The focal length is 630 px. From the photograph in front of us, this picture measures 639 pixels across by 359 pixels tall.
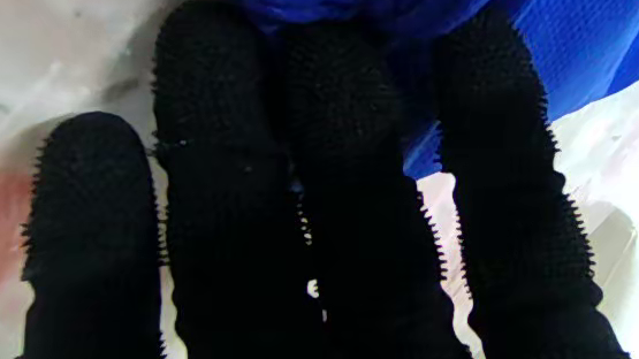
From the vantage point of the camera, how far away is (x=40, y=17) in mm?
100

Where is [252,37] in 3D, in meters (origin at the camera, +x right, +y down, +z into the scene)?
(-0.011, -0.024, 0.108)

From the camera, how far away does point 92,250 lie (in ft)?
0.325

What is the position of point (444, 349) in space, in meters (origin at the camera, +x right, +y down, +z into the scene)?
(0.019, 0.025, 0.093)

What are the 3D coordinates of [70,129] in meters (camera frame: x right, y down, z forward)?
(-0.039, -0.008, 0.105)

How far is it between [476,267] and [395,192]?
0.018 metres

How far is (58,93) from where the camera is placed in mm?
110

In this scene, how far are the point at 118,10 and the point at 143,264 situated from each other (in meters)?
0.042

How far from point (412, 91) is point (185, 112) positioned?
4.0cm

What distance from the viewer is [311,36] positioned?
0.104 m

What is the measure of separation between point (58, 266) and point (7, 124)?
0.085 ft

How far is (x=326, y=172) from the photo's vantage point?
0.099 metres

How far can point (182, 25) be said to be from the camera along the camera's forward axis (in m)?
0.108

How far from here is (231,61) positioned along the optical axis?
10.4 cm

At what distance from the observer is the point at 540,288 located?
0.093 metres

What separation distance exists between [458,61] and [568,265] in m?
0.037

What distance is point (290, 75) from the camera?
0.344 ft
